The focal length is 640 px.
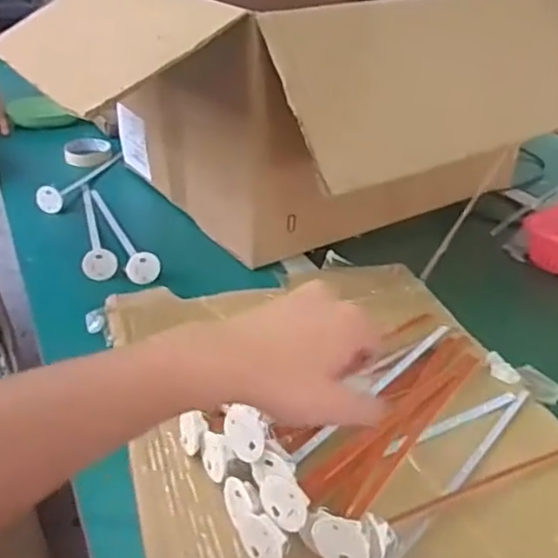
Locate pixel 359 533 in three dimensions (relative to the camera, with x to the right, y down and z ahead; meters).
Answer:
(0.051, 0.161, 0.409)

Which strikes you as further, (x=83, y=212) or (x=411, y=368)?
(x=83, y=212)

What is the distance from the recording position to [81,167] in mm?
1110

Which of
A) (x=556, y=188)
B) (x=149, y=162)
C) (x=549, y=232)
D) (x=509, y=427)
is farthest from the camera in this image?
(x=556, y=188)

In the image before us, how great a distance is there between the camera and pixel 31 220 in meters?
0.926

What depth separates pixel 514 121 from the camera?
0.747 metres

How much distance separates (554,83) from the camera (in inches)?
30.52

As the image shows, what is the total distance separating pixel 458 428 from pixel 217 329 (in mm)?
300

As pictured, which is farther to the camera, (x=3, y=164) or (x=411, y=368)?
(x=3, y=164)

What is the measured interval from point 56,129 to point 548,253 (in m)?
0.951

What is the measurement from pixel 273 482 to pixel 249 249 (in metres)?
0.381

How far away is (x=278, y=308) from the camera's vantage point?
0.375 m

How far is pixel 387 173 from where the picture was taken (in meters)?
0.664

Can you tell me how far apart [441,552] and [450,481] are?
6.6cm

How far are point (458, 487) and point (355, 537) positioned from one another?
133 millimetres

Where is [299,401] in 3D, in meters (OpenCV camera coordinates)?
(0.012, 0.070, 0.367)

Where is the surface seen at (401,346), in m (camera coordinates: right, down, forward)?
(0.121, 0.067, 0.635)

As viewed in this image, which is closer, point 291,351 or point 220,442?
point 291,351

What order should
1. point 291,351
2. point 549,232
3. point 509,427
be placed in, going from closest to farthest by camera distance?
point 291,351
point 509,427
point 549,232

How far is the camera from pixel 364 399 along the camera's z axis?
0.385m

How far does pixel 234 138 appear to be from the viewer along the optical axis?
2.390ft

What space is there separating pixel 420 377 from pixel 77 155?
0.775m

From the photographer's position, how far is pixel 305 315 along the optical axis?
1.244 ft
